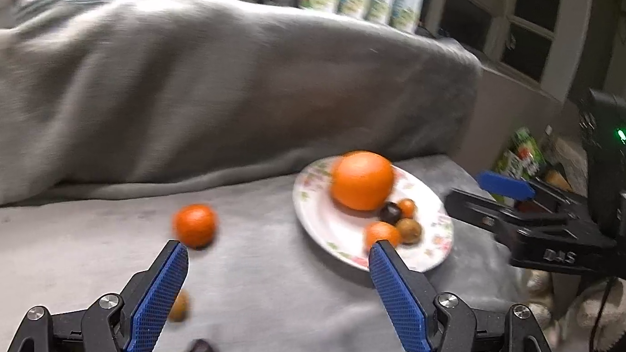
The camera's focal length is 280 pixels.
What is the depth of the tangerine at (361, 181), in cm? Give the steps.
Actual size ~ 6.3 cm
Endpoints: (361, 211), (363, 151)
Size in the image = sqrt((363 - 361)**2 + (211 - 151)**2) = 60 px
Distance from the camera = focal length * actual size / size in the image = 280 * 6.3 / 60 = 29.4 cm
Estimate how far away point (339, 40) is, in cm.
27.7
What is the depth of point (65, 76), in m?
0.186
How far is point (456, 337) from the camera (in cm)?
5.5
